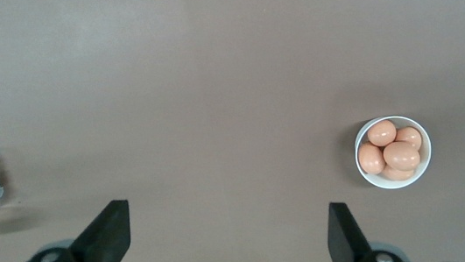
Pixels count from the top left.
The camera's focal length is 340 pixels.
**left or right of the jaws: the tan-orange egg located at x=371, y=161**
right

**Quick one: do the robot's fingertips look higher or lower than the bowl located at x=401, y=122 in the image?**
lower

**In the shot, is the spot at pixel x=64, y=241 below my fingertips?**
yes

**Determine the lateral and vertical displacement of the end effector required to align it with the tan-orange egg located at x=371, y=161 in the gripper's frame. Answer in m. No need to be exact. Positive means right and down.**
(0.19, 0.10)

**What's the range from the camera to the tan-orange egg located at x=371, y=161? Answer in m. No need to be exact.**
0.52

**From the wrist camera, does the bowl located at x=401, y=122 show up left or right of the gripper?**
right

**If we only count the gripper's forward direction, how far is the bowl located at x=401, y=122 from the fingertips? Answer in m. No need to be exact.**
0.37

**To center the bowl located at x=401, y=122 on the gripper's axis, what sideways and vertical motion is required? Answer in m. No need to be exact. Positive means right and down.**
(0.25, 0.04)

